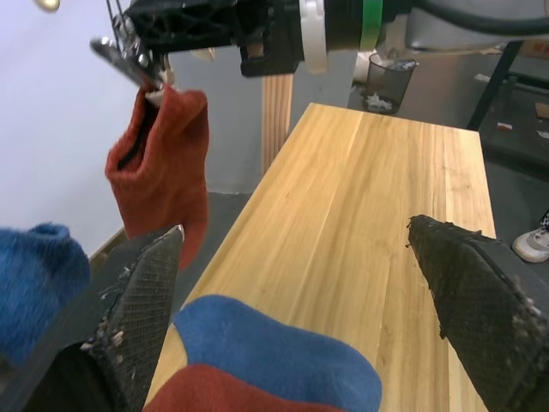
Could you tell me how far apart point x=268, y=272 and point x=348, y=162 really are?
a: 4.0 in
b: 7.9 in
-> b
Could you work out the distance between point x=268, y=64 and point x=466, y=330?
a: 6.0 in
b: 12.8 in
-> a
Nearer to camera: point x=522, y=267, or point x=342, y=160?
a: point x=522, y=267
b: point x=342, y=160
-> a
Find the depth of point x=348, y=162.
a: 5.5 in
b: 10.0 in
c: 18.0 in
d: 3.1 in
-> c
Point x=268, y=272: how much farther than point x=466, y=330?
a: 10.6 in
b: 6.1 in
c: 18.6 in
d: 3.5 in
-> a
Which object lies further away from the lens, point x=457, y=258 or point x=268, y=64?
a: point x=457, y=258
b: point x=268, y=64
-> b
